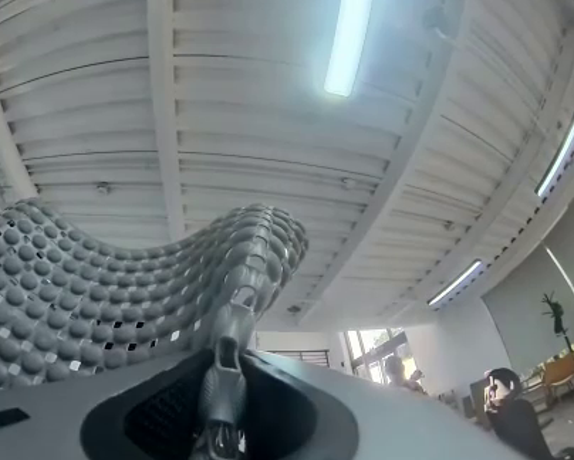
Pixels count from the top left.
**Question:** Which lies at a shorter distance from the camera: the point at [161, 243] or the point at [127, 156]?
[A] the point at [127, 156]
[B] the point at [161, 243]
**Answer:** A

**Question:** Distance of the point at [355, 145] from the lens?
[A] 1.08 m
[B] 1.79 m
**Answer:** B

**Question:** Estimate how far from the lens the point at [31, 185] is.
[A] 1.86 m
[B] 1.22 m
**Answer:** B

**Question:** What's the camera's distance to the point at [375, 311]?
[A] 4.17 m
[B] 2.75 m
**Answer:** A

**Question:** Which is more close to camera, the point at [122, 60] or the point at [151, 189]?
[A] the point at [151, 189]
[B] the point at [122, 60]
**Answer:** B

